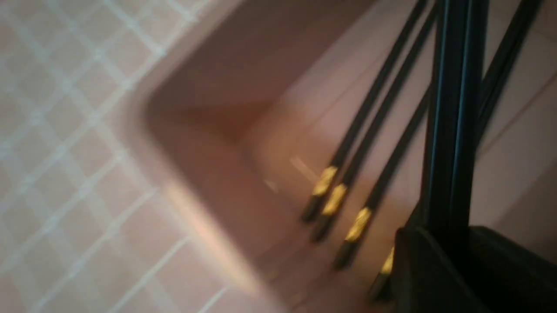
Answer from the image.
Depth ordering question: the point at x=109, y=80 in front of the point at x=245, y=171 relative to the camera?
No.
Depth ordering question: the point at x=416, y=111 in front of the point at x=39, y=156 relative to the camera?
Yes.
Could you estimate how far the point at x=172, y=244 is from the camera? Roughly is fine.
29cm.
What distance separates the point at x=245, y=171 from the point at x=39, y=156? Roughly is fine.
19cm.
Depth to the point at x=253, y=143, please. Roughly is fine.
29cm.
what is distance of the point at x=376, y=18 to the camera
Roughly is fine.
29cm.
